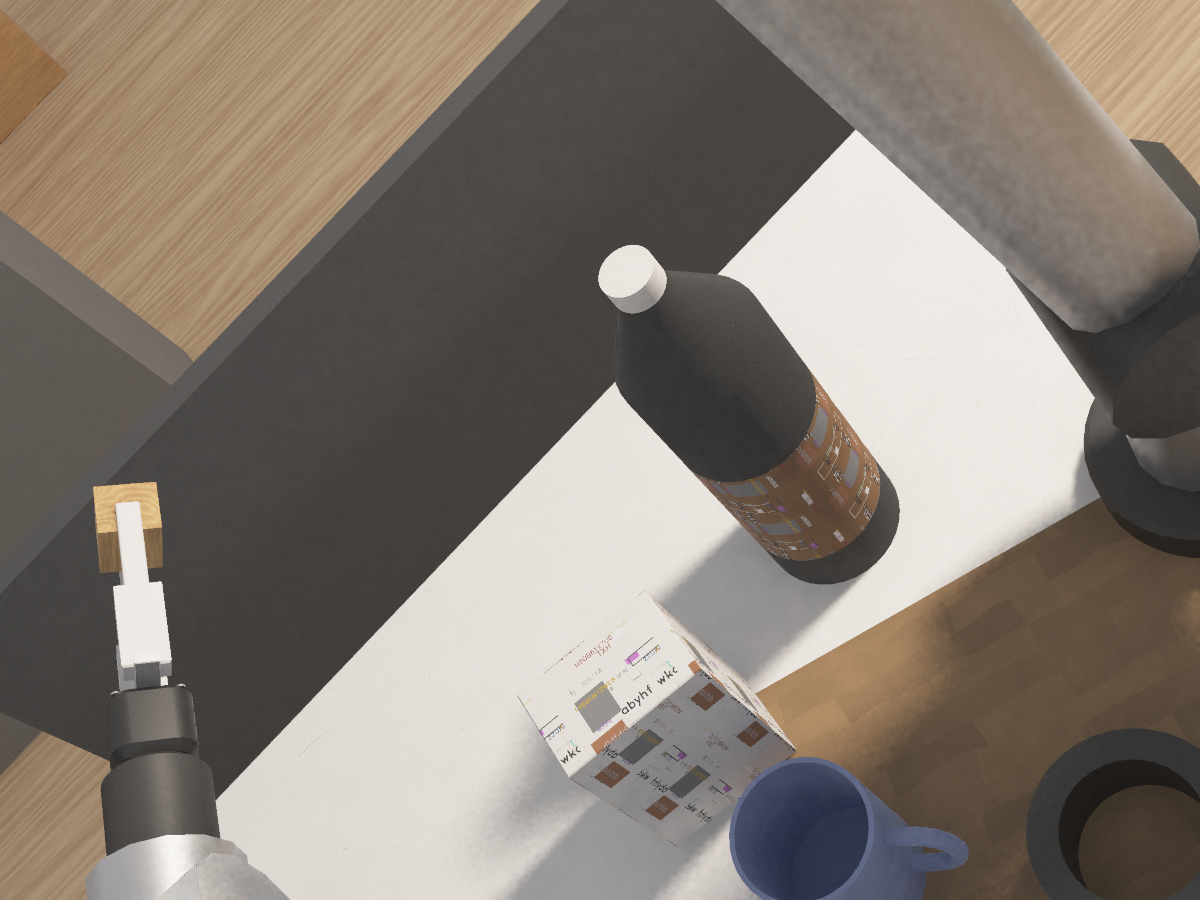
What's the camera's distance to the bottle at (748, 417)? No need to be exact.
About 951 mm
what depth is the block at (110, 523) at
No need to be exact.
About 970 mm
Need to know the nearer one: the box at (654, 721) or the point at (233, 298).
The box at (654, 721)
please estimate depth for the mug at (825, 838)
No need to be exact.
About 1051 mm
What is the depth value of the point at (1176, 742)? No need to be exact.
About 943 mm
